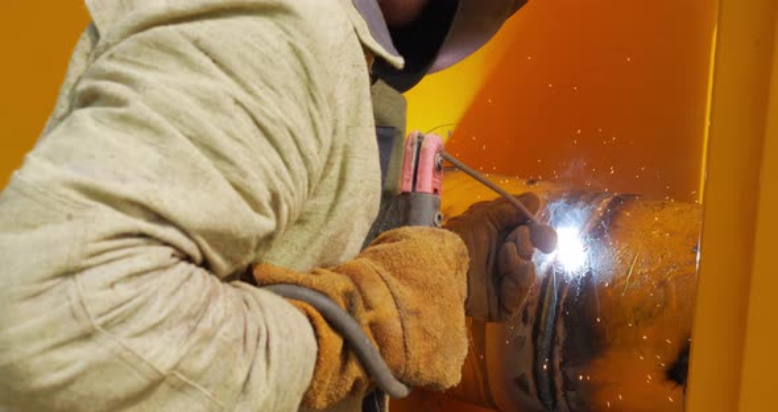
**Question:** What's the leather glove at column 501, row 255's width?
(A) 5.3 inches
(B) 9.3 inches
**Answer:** A

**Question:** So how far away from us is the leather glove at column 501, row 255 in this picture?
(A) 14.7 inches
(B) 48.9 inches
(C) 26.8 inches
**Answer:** B

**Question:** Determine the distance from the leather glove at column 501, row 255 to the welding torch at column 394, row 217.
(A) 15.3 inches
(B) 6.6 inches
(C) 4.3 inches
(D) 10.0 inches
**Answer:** B

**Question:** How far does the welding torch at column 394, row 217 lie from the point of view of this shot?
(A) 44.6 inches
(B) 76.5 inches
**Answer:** A

